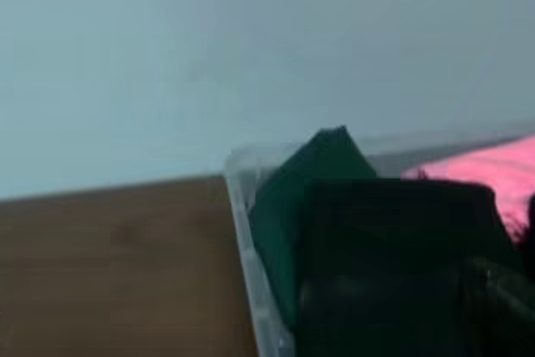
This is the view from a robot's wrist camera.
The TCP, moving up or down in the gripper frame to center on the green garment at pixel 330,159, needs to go 140 millimetres down.
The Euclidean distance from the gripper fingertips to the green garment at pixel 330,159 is 325 millimetres.
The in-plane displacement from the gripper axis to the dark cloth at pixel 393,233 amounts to 113 millimetres to the right and 127 millimetres down.
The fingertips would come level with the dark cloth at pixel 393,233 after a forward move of 168 millimetres.
